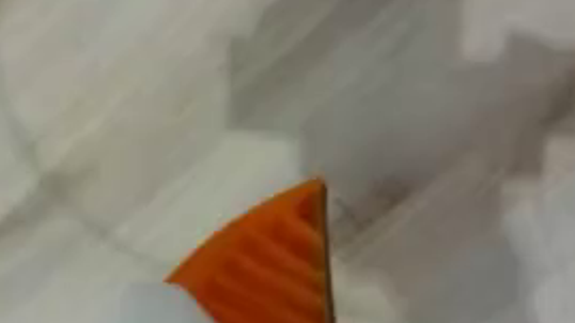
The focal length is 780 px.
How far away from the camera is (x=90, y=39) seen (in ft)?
1.425

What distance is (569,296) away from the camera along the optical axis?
1.430 feet

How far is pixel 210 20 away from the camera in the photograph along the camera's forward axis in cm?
43.0

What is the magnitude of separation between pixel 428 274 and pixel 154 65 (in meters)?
0.192

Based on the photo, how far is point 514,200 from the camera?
43.2 cm

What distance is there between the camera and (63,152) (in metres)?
0.441

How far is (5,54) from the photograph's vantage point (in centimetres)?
43.7

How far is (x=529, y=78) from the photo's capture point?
425 mm

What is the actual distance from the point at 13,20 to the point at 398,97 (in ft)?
0.694

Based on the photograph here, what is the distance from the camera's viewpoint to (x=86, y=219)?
444 millimetres

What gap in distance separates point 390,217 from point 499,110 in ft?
0.276

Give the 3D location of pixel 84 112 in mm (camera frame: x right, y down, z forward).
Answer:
(-111, -26, 438)

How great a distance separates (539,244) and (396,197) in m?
0.086

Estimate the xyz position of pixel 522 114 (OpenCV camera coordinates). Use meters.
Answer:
(0.130, -0.026, 0.427)

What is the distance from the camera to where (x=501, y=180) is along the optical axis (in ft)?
1.414

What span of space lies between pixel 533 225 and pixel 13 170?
0.293 meters

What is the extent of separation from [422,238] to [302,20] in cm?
13.7

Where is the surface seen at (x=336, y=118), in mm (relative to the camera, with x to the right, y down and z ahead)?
(27, -23, 432)
